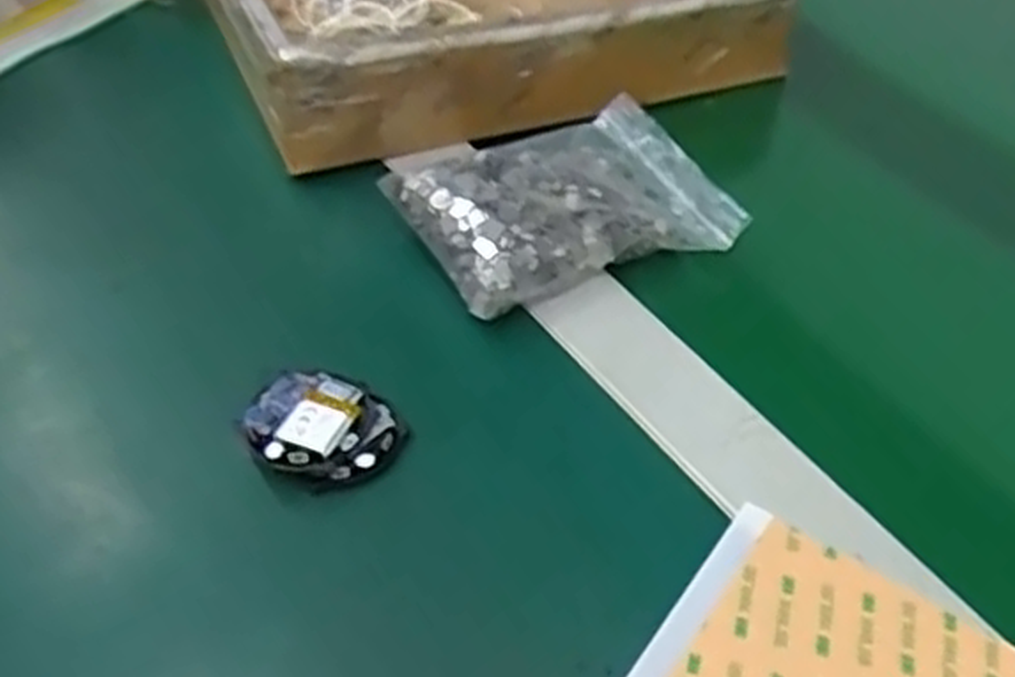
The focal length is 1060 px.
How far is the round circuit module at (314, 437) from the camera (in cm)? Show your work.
Edge pixels: (241, 430), (409, 431)
True size ≈ 6.0 cm
Size in the image = √((409 - 241)² + (431 - 430)²) = 168 px
Depth = focal length · true size / size in the image = 1060 · 6.0 / 168 = 37.9 cm
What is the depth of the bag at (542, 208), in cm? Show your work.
Edge pixels: (379, 181), (750, 220)
True size ≈ 16.3 cm
Size in the image = √((750 - 379)² + (220 - 181)²) = 373 px
Depth = focal length · true size / size in the image = 1060 · 16.3 / 373 = 46.3 cm
